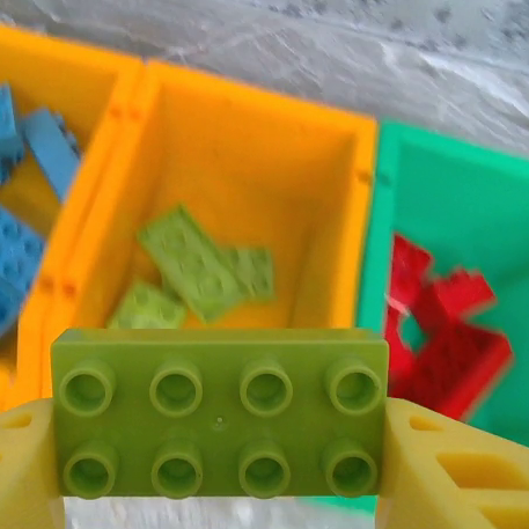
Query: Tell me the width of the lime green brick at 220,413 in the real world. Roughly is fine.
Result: 31 millimetres
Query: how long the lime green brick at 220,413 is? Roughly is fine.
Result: 59 millimetres
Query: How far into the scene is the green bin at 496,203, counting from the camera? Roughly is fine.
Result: 239 millimetres
